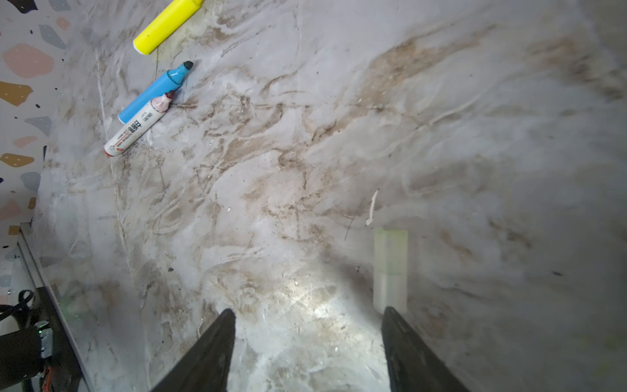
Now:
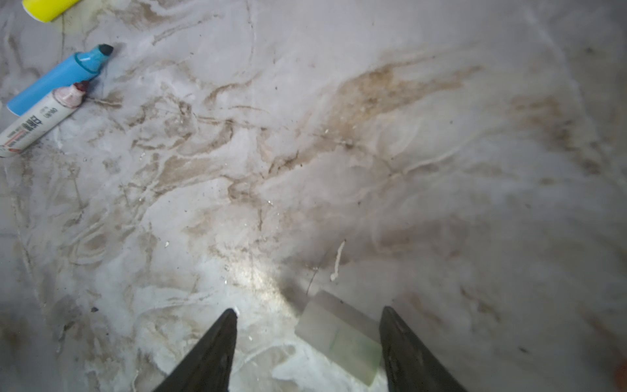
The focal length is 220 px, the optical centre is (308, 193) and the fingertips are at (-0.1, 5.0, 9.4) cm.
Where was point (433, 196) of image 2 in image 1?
[457, 140]
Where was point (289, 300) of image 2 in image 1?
[330, 246]
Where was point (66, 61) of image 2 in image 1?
[160, 78]
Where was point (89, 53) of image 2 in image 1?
[177, 69]
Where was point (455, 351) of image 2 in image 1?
[486, 279]
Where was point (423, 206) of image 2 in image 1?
[448, 150]
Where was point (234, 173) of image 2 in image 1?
[283, 145]
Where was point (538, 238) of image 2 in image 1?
[563, 165]
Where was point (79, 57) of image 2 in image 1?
[170, 73]
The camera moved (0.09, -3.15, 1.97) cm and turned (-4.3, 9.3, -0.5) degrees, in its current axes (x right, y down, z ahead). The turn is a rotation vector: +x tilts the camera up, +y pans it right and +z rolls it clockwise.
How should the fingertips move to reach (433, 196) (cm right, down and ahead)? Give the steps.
In image 1: (457, 140)
Lens distortion: small
Without the rotation = (457, 140) rotated by (4.3, -9.3, 0.5) degrees = (412, 129)
Shift in y = 129 - 196 = -67 px
Pixels from centre = 129 - 193 = -64 px
Depth = (focal length × move down - pixels from centre × move ahead) / shift = (220 × (-3.15) - (-64) × 1.97) / (-67) = (-693 - (-126.08)) / (-67) = -566.92 / (-67) = 8.5 cm
Right of the camera = (x - centre x) × depth / focal length = (433 - 308) × 8.5 / 220 = 4.8 cm
Down from the camera = (y - centre y) × depth / focal length = (196 - 193) × 8.5 / 220 = 0.1 cm
From the fingertips = (right, down, depth) - fingertips = (4.8, 0.1, 8.5) - (-0.1, 5.0, 9.4) = (4.9, -4.9, -0.9) cm
Between the fingers? no
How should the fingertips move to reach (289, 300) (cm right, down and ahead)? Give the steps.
In image 1: (330, 246)
Lens distortion: small
Without the rotation = (330, 246) rotated by (4.3, -9.3, 0.5) degrees = (294, 229)
Shift in y = 229 - 300 = -71 px
Pixels from centre = 229 - 193 = 36 px
Depth = (focal length × move down - pixels from centre × move ahead) / shift = (220 × (-3.15) - 36 × 1.97) / (-71) = (-693 - 70.92) / (-71) = -763.92 / (-71) = 10.8 cm
Right of the camera ≈ -0.9 cm
Down from the camera ≈ 4.9 cm
From the fingertips = (right, down, depth) - fingertips = (-0.9, 4.9, 10.8) - (-0.1, 5.0, 9.4) = (-0.8, -0.1, 1.4) cm
Between the fingers? maybe
